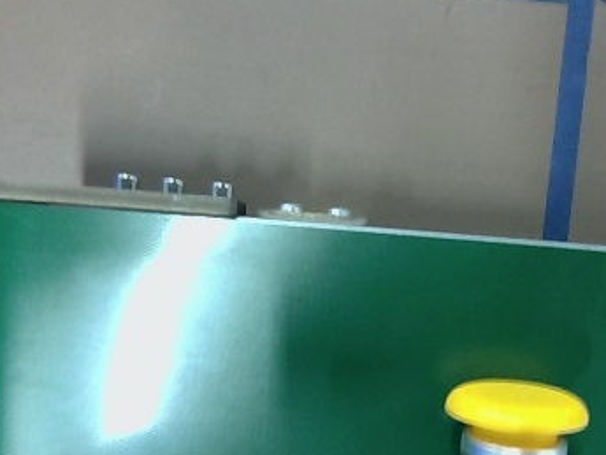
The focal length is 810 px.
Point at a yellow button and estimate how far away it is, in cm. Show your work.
Pixel: (506, 411)
Opposite edges: (448, 413), (587, 413)
Size in the image = 587 - 448 = 139 px
Actual size: about 4.1 cm
Distance = focal length * actual size / size in the image = 810 * 4.1 / 139 = 23.9 cm
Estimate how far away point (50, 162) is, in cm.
30.7
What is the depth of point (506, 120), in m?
0.310
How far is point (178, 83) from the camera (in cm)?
30.6
